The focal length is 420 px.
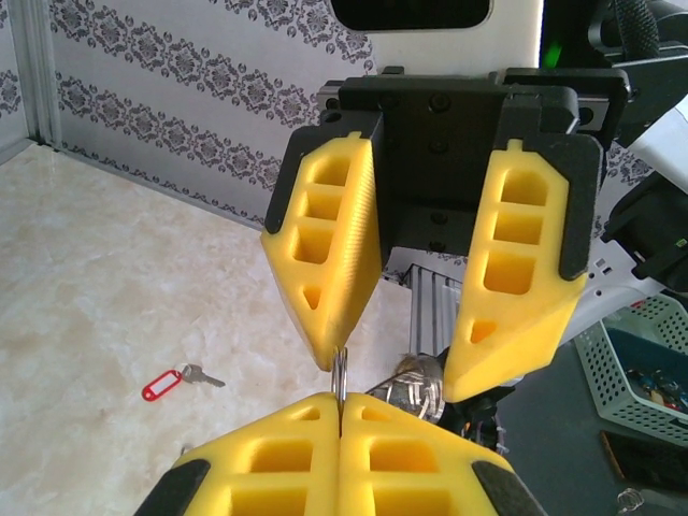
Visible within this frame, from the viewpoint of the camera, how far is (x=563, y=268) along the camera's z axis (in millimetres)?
95

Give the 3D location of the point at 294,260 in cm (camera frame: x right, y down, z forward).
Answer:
(-1.2, 0.0, 11.4)

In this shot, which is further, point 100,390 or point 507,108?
point 100,390

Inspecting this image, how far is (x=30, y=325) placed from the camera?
1.637 ft

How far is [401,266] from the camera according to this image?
0.841 meters

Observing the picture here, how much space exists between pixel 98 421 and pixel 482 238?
0.489m

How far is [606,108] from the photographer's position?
12.6cm

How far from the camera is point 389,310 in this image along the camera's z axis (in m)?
0.725

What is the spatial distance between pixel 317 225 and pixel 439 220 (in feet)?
0.205

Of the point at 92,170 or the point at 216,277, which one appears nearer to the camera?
the point at 216,277

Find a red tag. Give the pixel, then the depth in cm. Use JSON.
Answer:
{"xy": [162, 383], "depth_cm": 50.4}

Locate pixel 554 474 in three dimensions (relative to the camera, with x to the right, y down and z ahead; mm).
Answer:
(310, 304, 596)

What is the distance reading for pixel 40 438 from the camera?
0.423 meters

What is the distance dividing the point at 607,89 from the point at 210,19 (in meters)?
0.634

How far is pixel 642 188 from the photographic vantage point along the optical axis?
39.2 cm

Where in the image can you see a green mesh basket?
[645,355]

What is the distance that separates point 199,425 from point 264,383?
97mm

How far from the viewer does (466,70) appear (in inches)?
5.38

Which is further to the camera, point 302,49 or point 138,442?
point 302,49
